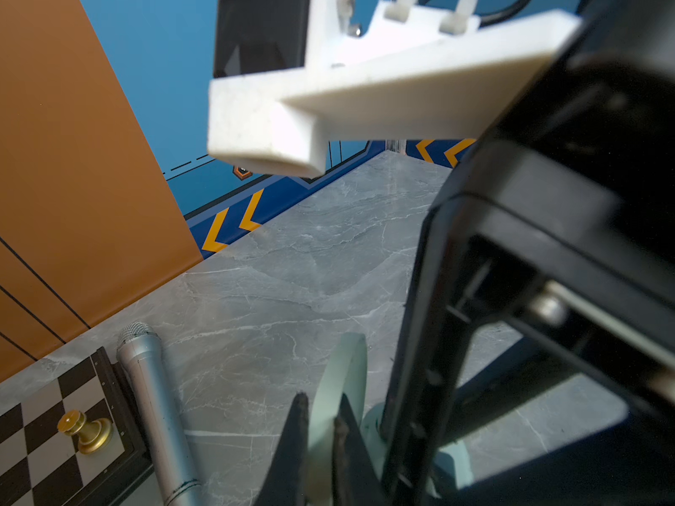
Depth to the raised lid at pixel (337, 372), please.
The raised lid at pixel (337, 372) lies at roughly 0.096 m from the camera.

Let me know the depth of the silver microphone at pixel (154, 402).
The estimated depth of the silver microphone at pixel (154, 402) from the camera is 0.301 m.

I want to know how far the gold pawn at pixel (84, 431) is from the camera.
From the lens, the gold pawn at pixel (84, 431) is about 0.256 m away.

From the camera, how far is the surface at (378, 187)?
Relative to the camera, the surface at (378, 187) sits at a depth of 0.650 m.

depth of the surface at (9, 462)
In camera coordinates, the surface at (9, 462) has a depth of 0.261 m.

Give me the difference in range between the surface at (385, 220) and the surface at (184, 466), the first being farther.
Taking the surface at (184, 466) as the reference, the surface at (385, 220) is farther away by 0.293 m.

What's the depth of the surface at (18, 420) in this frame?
The z-distance from the camera to the surface at (18, 420) is 0.289 m.

